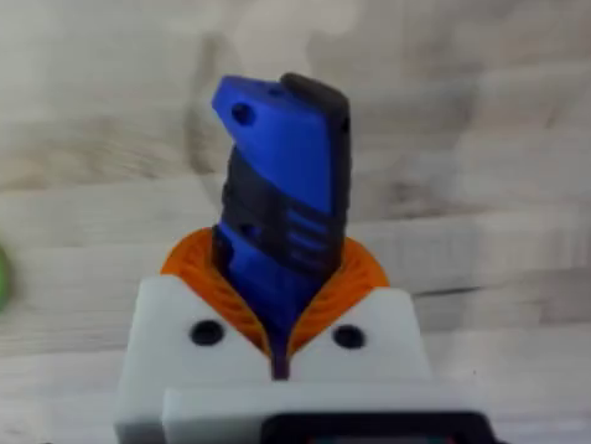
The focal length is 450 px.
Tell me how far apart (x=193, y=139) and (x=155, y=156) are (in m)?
0.030

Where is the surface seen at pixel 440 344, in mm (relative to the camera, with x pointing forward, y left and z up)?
(358, -111, -94)

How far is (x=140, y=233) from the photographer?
1.082 ft

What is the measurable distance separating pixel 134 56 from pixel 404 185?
19.9cm

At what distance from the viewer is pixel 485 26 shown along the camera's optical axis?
280 millimetres

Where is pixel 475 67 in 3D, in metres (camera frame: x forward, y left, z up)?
(0.289, -0.111, 0.096)

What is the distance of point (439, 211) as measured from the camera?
324 millimetres

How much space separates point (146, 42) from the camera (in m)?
0.282

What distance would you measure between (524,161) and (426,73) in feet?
0.295

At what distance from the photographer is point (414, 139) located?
0.306m

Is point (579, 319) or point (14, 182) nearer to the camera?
point (14, 182)

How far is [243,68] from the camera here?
28.9cm

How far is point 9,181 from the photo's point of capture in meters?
0.317

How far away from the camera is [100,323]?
355 mm

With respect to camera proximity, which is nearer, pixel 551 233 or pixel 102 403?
pixel 551 233

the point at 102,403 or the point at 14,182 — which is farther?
the point at 102,403

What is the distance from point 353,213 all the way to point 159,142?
0.475ft
